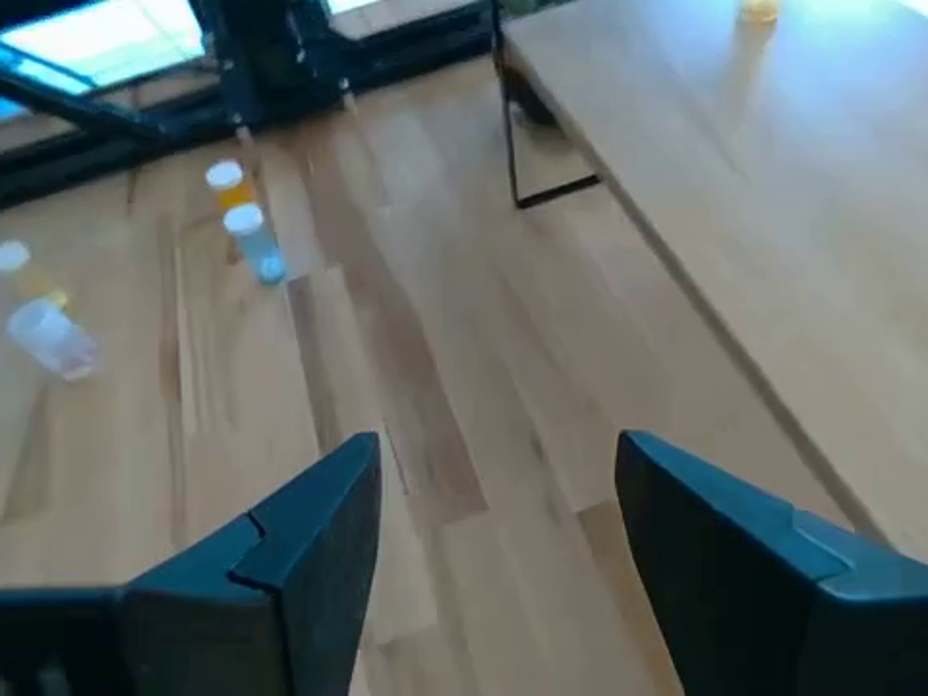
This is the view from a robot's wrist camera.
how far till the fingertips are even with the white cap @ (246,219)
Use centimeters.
35.2 centimeters
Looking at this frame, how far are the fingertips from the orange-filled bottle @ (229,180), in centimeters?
43.5 centimeters
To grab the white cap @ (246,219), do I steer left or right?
Left
